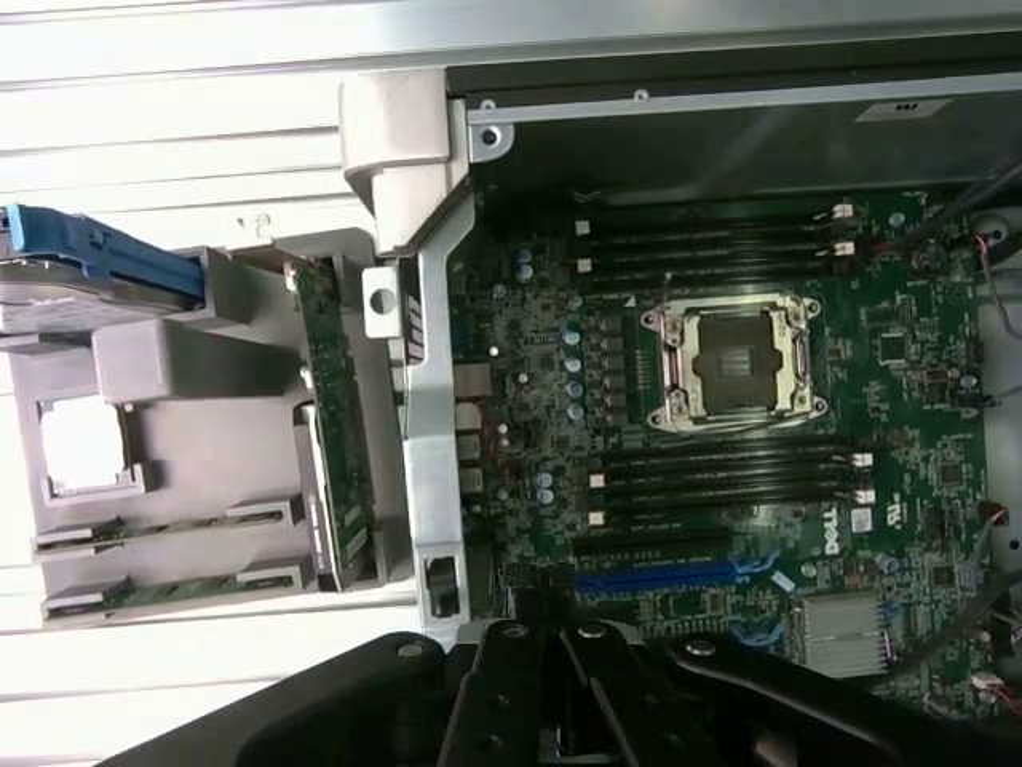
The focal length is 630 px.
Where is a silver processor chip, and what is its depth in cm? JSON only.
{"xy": [85, 446], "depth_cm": 34.8}
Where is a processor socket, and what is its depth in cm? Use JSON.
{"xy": [733, 365], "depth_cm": 35.4}
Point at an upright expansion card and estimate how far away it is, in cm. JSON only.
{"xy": [339, 433], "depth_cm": 31.2}
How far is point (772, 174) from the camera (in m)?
0.324
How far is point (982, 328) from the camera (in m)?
0.363
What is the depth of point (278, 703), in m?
0.083
